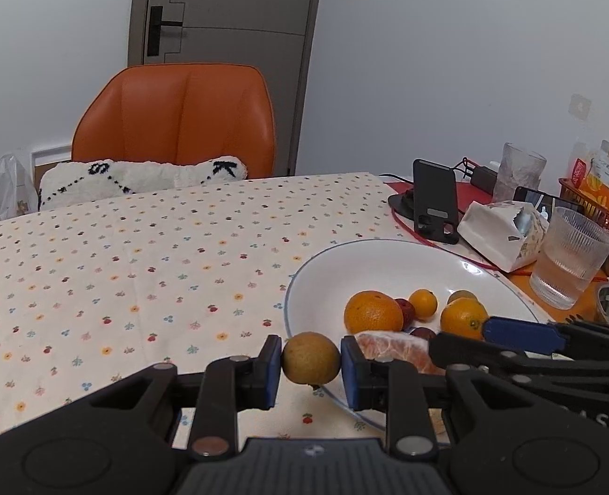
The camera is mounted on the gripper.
Which one is closer to the lens, the white plate at pixel (317, 277) or the point at (374, 154), in this image? Don't guess: give missing if it isn't shown. Pretty sure it's the white plate at pixel (317, 277).
Find a small brown-green fruit. Give the pixel, then the depth in mm. Don't guess: give missing if it isn't shown. (311, 358), 140 millimetres
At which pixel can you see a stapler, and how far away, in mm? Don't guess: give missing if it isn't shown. missing
Any tablecloth in view? True or false? true
